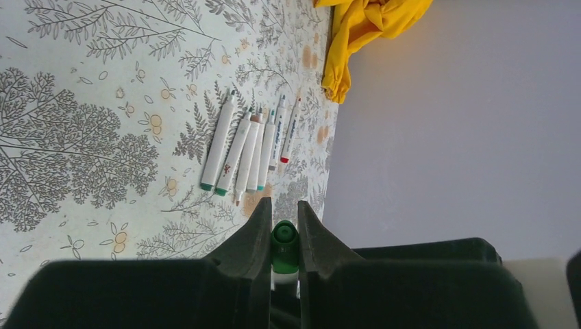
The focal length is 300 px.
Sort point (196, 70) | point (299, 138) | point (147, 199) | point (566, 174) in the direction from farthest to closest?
1. point (566, 174)
2. point (299, 138)
3. point (196, 70)
4. point (147, 199)

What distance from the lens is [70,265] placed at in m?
0.03

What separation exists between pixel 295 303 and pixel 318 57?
0.50 m

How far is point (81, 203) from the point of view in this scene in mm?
195

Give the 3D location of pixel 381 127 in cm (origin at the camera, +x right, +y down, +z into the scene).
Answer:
(22.5, -10.2, 73.7)

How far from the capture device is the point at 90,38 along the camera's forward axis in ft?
0.60

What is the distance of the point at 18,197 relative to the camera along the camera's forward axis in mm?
163

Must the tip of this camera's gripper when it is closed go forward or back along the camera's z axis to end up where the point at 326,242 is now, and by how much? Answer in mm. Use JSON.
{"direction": "back", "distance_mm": 59}

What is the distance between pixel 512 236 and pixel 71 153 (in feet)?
2.58

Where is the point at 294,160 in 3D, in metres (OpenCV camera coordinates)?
(0.005, -0.014, 0.527)

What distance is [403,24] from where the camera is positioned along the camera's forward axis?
0.61 meters

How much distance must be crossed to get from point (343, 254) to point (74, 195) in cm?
19.0

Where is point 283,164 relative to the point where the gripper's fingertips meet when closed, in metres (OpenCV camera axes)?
(-0.012, -0.025, 0.335)

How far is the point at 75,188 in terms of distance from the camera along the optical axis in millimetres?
190

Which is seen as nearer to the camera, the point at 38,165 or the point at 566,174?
the point at 38,165

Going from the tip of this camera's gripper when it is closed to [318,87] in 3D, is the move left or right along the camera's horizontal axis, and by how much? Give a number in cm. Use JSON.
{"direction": "right", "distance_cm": 5.3}

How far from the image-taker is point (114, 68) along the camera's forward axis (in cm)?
20.1

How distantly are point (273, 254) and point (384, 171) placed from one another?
671mm

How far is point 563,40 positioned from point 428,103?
27.1 cm

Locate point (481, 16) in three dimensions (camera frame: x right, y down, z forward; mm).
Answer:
(422, -337, 647)

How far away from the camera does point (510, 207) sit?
63.8 cm

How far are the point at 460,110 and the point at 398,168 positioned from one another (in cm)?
19.2

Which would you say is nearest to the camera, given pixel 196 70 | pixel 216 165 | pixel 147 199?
pixel 147 199

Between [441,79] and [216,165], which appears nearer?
[216,165]

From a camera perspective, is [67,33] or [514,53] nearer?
[67,33]

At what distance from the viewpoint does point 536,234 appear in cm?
62.2

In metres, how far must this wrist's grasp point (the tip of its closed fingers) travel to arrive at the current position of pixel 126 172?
0.14
